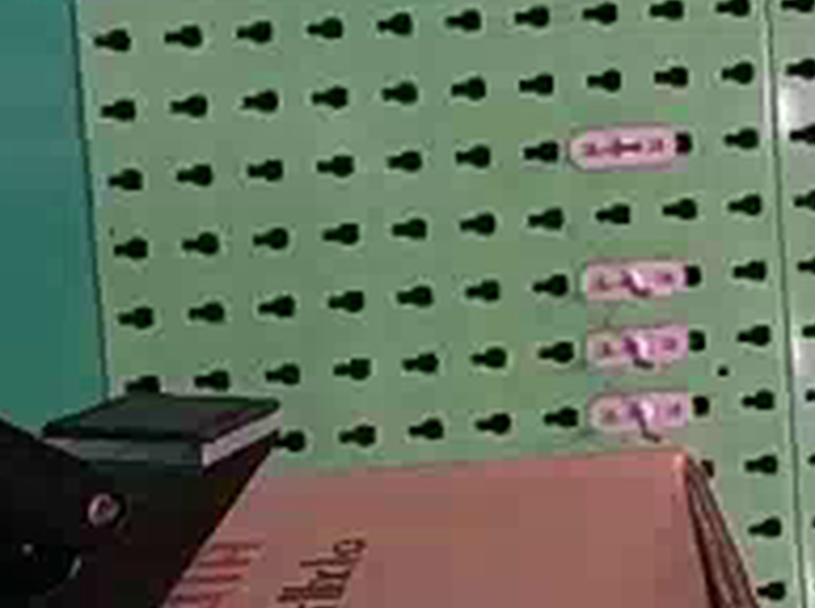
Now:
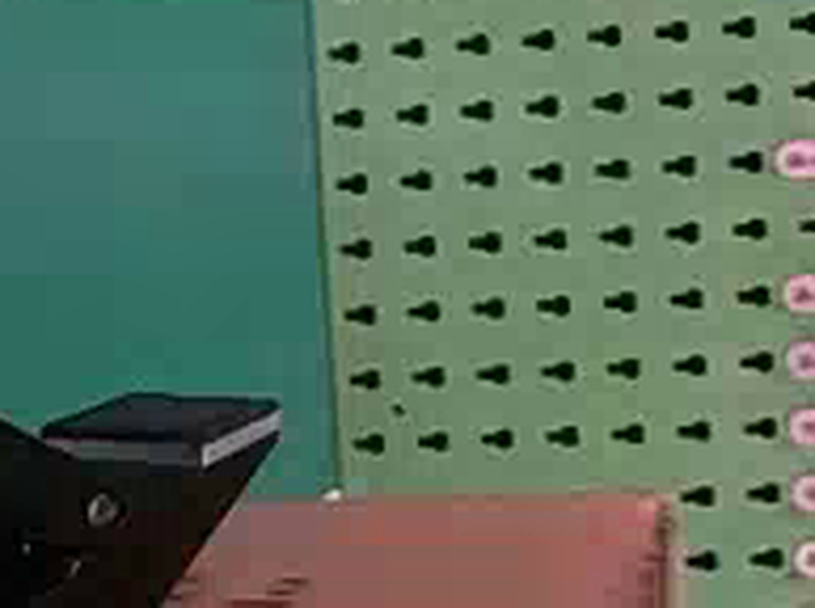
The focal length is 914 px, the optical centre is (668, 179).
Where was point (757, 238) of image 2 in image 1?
[553, 228]
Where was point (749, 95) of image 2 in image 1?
[543, 84]
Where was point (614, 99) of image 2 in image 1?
[404, 89]
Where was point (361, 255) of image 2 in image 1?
[135, 255]
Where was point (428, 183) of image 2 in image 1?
[208, 178]
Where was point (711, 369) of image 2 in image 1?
[510, 361]
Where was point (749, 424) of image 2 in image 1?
[548, 414]
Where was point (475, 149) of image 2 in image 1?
[258, 142]
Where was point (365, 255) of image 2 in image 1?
[139, 255]
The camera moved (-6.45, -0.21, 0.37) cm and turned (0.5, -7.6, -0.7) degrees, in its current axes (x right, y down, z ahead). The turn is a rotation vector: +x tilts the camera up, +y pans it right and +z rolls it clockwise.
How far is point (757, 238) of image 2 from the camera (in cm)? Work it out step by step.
Same point in image 1: (553, 228)
Lens distortion: small
With the camera's turn undone = (553, 228) rotated by (-0.5, 7.6, 0.7) degrees = (674, 235)
Disparity in x = 674 − 757 = -83 px
Pixels from centre = 674 − 668 = 6 px
Depth = (focal length × move right − pixels from centre × move ahead) / disparity = (914 × (-6.45) − 6 × 0.37) / (-83) = (-5895.3 − 2.22) / (-83) = -5897.52 / (-83) = 71.1 cm
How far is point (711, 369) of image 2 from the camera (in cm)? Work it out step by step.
Same point in image 1: (510, 361)
Lens distortion: small
With the camera's turn undone = (510, 361) rotated by (-0.5, 7.6, 0.7) degrees = (630, 366)
Disparity in x = 630 − 711 = -81 px
Pixels from centre = 630 − 668 = -38 px
Depth = (focal length × move right − pixels from centre × move ahead) / disparity = (914 × (-6.45) − (-38) × 0.37) / (-81) = (-5895.3 − (-14.06)) / (-81) = -5881.24 / (-81) = 72.6 cm
